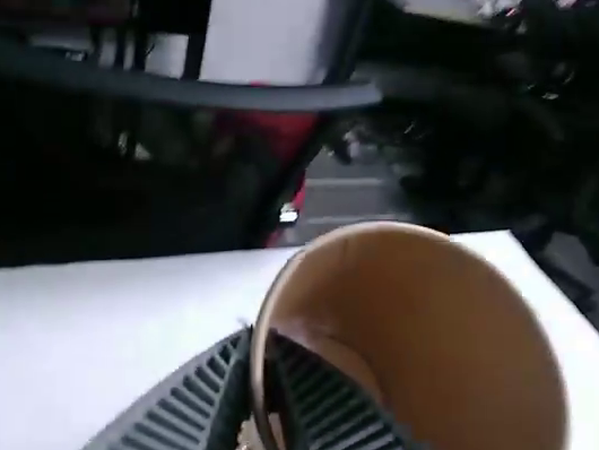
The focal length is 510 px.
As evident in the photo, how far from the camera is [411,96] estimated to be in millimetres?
2405

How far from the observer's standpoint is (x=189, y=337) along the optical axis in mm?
494

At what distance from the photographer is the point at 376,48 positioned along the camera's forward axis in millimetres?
2206

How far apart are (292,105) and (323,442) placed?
450 millimetres

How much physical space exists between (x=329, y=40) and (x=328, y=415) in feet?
6.792

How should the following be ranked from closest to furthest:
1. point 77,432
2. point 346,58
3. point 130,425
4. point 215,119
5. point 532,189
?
1. point 130,425
2. point 77,432
3. point 215,119
4. point 532,189
5. point 346,58

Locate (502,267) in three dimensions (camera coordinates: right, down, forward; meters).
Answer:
(0.283, 0.059, 0.720)

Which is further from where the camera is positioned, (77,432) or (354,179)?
(354,179)

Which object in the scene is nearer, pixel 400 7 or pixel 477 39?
pixel 400 7

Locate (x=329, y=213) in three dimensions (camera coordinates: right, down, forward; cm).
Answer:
(11.4, -4.5, 194.7)

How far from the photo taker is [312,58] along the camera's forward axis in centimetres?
205.4

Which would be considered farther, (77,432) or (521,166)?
(521,166)

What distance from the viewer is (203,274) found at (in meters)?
0.562

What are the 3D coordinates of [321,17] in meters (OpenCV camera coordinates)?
(0.082, -0.773, 1.944)

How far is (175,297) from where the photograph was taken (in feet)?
1.727

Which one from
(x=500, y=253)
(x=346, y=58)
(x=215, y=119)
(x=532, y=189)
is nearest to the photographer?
(x=215, y=119)

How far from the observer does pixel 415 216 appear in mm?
2080

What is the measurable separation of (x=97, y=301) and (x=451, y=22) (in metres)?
2.039

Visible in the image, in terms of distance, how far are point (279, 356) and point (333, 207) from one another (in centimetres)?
187.2

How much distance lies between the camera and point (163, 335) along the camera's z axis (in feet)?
1.600

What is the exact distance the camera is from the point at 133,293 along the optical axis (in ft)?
1.695

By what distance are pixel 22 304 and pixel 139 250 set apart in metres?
0.280

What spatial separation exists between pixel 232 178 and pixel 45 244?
0.278m
